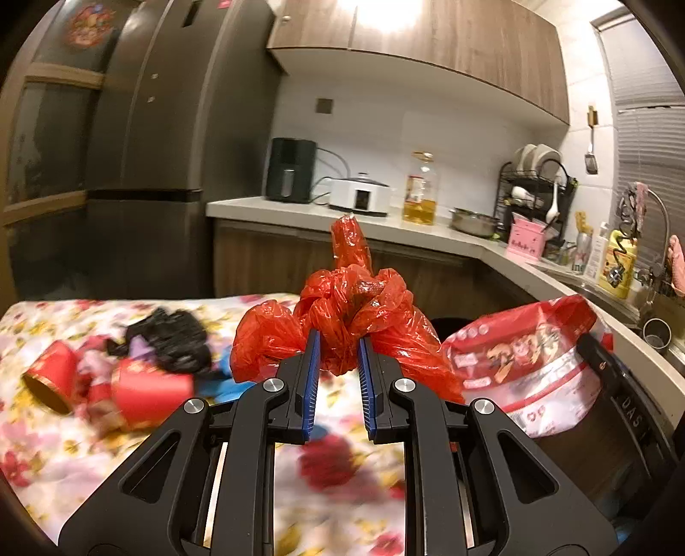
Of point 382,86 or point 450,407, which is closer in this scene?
point 450,407

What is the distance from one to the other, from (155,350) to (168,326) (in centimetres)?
3.7

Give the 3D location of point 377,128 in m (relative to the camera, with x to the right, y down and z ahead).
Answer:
(0.205, -0.776, 1.251)

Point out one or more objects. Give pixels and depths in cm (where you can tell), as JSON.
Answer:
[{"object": "red plastic bag", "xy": [343, 317], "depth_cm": 12.1}, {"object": "floral table", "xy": [64, 462]}]

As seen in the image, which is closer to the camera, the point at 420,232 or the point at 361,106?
the point at 420,232

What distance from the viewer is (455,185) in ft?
4.301

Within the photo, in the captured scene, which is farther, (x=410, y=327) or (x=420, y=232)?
(x=420, y=232)

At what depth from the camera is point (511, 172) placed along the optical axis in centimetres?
115.3

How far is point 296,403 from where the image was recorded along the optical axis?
0.071 meters

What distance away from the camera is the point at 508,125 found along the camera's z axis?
1.145m

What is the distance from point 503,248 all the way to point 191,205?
1151mm

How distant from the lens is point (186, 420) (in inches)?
2.16

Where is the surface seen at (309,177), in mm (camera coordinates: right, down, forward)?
(-143, -450, 1175)

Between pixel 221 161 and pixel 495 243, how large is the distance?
3.914 ft

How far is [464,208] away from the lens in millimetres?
1344

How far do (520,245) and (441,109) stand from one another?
88.8 centimetres

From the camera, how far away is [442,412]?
0.062 metres

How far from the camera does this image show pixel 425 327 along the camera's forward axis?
129mm
